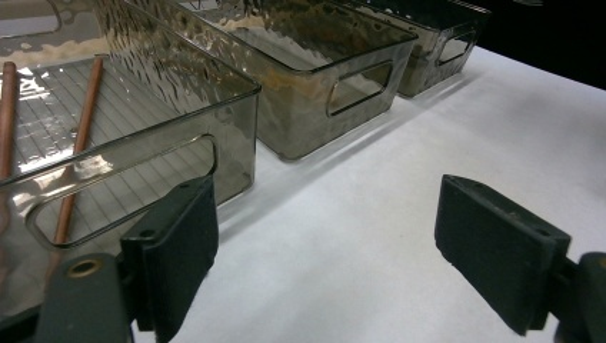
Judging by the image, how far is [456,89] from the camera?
38.5cm

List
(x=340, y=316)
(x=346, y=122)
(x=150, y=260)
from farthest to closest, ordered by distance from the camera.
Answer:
(x=346, y=122) → (x=340, y=316) → (x=150, y=260)

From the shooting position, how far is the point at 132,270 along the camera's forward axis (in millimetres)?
63

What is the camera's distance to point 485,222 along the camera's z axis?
7.7 cm

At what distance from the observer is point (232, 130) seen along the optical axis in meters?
0.172

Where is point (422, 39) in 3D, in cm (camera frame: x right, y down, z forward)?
(11.9, -13.2, 30.7)

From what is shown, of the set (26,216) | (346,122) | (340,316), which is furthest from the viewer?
(346,122)

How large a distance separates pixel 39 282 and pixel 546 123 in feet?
1.507

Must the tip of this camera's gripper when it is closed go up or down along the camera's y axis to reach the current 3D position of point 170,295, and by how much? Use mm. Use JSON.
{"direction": "down", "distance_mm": 19}

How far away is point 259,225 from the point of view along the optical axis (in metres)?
0.198

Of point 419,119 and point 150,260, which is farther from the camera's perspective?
point 419,119

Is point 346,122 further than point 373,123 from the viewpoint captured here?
No

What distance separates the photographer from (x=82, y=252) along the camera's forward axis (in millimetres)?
142

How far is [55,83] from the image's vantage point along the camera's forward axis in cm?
28.5

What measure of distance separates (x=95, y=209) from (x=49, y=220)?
2.3 centimetres

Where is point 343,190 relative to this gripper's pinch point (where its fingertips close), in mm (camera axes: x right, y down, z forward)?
(21, 6, 117)

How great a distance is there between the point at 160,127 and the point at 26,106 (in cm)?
20.6

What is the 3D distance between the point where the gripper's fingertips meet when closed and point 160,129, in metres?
0.080

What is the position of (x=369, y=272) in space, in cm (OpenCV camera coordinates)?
(3.9, 5.9, 18.3)

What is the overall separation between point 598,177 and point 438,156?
5.99 inches

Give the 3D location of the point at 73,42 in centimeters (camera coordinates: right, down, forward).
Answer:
(-23.2, -13.1, 31.1)

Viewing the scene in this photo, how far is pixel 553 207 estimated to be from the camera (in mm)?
245

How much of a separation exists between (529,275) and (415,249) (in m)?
0.138

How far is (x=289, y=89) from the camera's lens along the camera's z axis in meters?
0.201

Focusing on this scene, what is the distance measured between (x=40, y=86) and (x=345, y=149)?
0.917 feet

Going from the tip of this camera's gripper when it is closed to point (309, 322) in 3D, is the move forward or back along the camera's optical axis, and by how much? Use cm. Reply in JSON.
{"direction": "forward", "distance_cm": 4.4}
